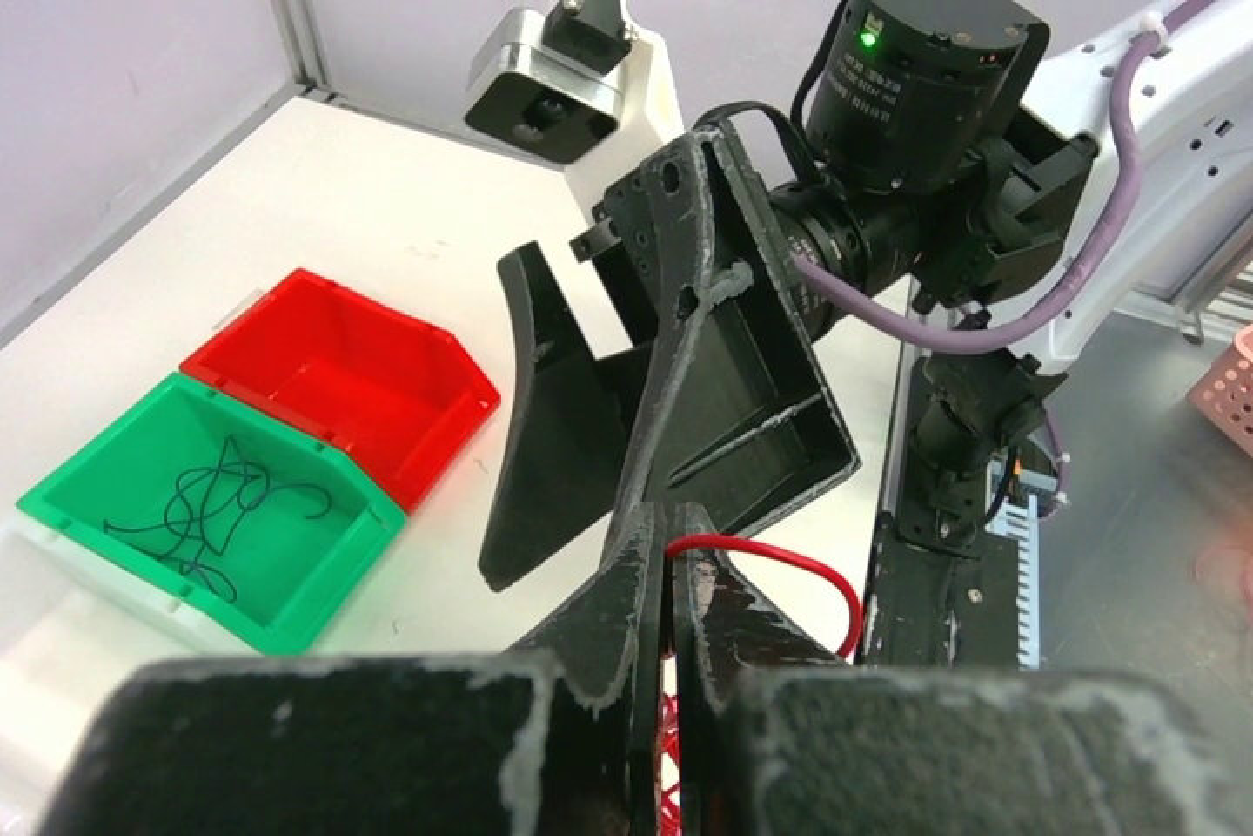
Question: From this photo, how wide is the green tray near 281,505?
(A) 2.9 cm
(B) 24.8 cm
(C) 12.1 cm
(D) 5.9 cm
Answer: (C) 12.1 cm

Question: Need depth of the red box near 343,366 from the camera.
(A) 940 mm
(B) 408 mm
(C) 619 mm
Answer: (C) 619 mm

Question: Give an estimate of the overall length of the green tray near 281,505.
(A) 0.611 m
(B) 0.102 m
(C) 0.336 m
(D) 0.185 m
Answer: (D) 0.185 m

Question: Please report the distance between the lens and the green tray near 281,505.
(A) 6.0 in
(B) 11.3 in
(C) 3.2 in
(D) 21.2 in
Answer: (D) 21.2 in

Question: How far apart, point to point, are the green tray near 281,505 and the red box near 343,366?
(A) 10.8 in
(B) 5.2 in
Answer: (B) 5.2 in

